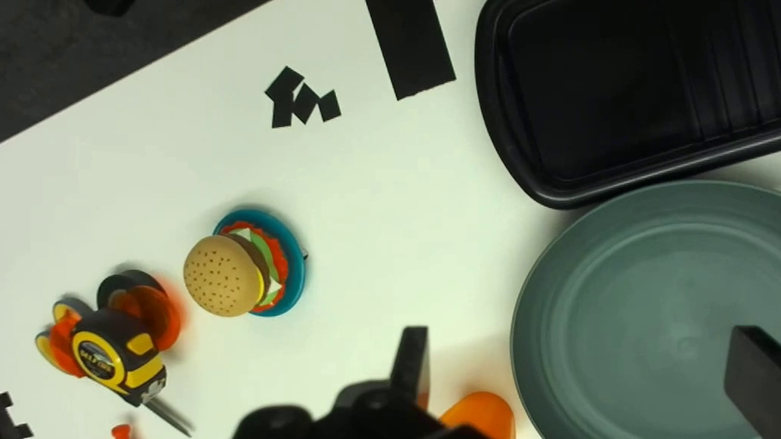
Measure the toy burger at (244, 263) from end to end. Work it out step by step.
Actual span ~ 9.2 cm
Opposite edges: (244, 209), (244, 313)
Span in the image = 313 - 209 = 104 px
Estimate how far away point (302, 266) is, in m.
0.477
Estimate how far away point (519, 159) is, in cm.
38.0
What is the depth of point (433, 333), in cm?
46.9
